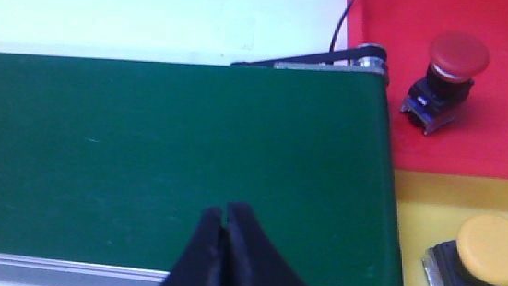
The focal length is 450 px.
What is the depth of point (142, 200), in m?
0.274
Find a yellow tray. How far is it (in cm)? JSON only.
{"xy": [437, 202], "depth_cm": 32.3}
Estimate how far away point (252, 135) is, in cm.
29.2
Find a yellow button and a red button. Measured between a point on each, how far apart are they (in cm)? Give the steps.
Yellow button: at (488, 241), depth ≈ 23.8 cm
Red button: at (457, 53), depth ≈ 30.2 cm
Difference in the image plane ≈ 10.8 cm
Depth difference = 30.2 - 23.8 = 6.4 cm
Distance = √(difference in the image plane² + depth difference²) = √(10.8² + 6.4²) = 12.6 cm
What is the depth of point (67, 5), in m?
0.468
